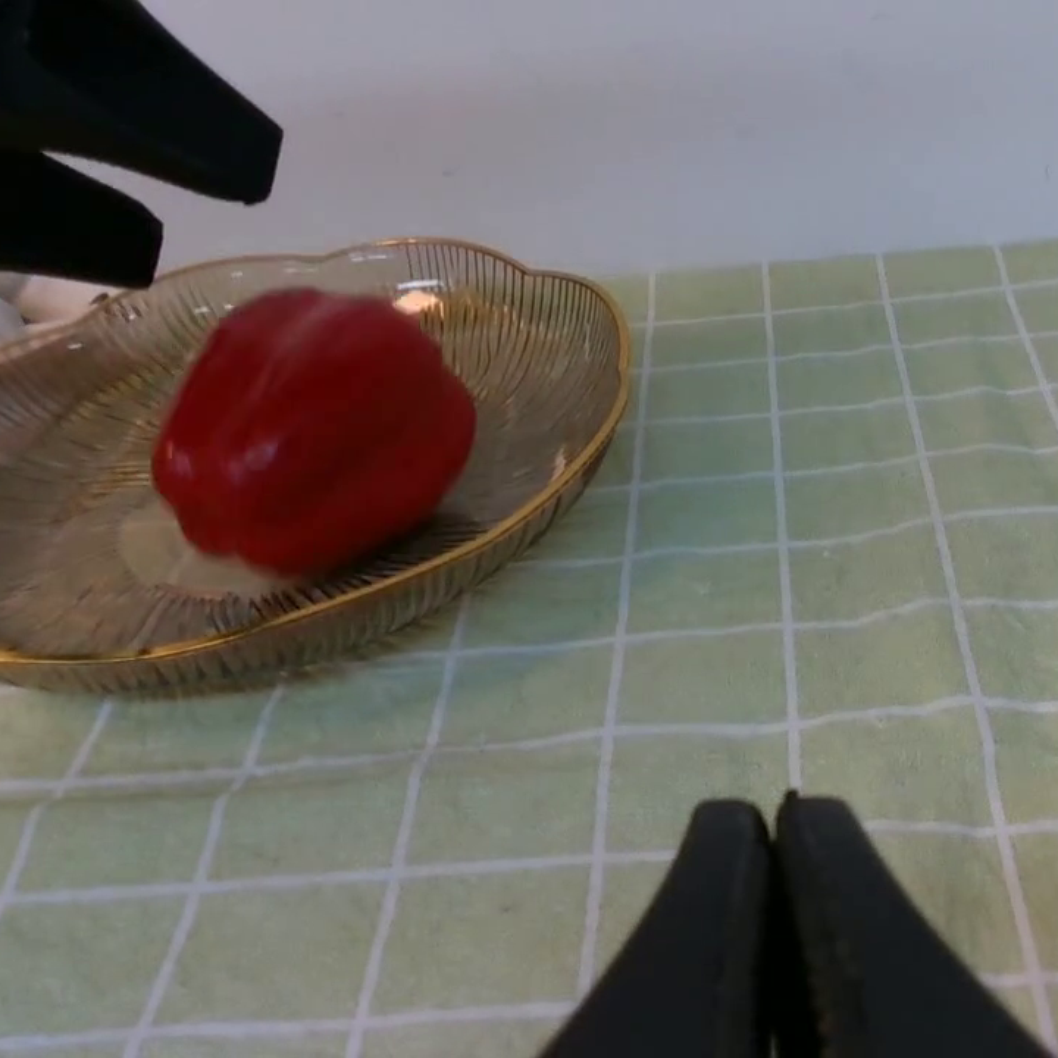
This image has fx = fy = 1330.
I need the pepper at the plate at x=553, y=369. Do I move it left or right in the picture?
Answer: right
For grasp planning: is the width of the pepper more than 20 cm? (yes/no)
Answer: no
